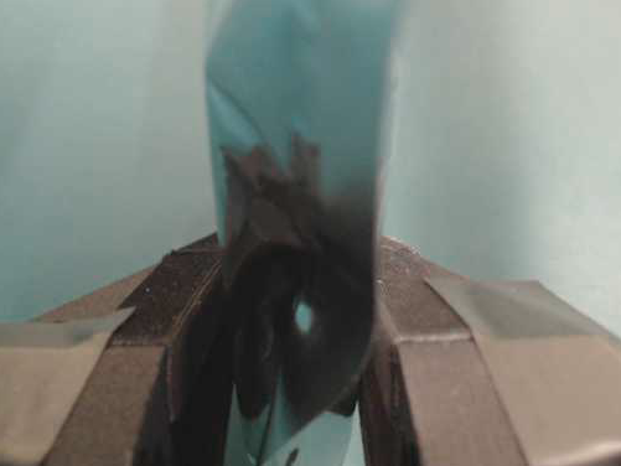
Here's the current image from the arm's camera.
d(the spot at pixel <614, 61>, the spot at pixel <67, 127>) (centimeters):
14.7
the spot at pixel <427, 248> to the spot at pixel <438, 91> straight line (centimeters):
4.9
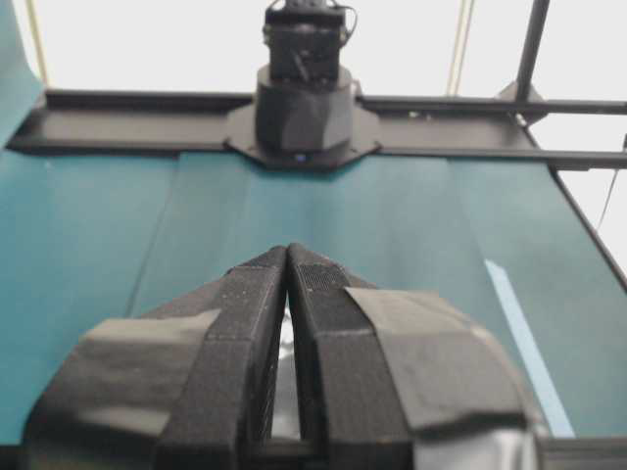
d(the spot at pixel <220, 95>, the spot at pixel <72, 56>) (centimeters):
34.1
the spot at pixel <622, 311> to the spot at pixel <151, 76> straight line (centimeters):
85.2
